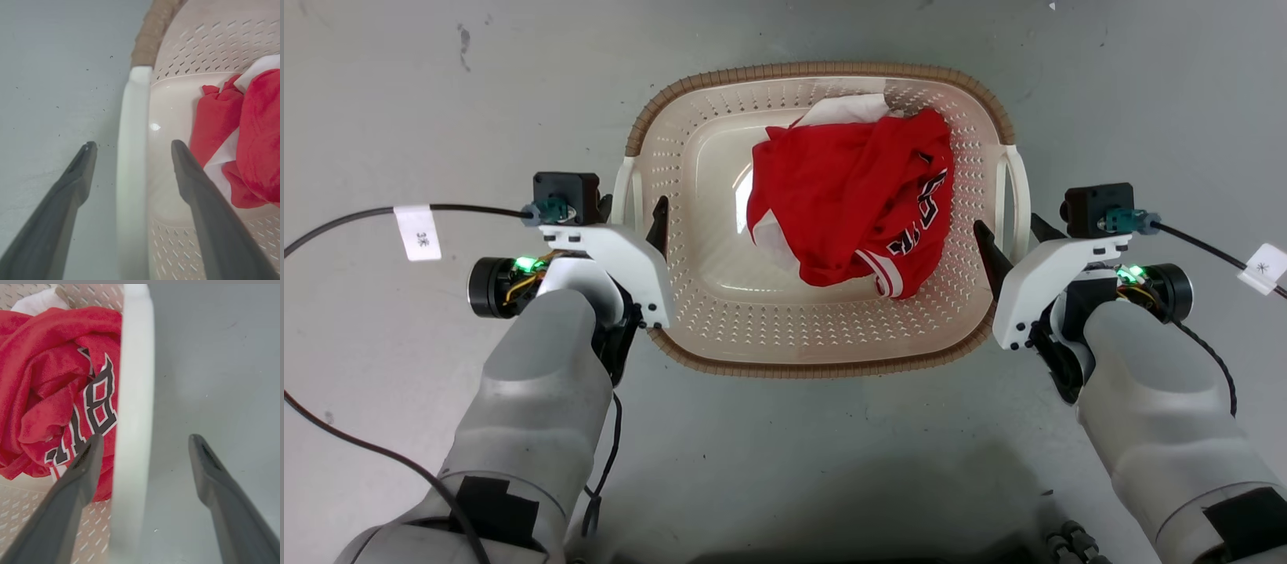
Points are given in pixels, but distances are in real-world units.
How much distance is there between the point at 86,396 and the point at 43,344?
0.166 ft

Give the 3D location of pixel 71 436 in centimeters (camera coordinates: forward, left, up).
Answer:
(18.3, 5.8, -1.0)

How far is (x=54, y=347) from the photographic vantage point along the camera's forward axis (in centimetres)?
17.7

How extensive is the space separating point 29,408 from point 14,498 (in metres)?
0.131

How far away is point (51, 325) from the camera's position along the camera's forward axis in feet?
0.549

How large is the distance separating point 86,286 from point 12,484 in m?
0.239

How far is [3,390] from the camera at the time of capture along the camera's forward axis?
17.1 cm

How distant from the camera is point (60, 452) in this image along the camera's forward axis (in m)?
0.187

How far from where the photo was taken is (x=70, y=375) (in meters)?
0.182

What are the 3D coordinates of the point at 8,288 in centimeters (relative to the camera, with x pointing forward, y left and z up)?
(21.4, 13.0, 13.4)

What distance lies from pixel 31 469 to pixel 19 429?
56 mm

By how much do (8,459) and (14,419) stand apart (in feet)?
0.147

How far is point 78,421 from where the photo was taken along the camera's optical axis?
0.598 feet

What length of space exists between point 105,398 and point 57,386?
0.042 meters

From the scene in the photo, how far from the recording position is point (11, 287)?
212 millimetres

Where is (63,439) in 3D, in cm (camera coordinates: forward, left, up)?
(18.5, 6.5, -1.3)

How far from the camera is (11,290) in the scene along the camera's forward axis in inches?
8.50

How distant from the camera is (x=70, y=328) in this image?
6.79 inches
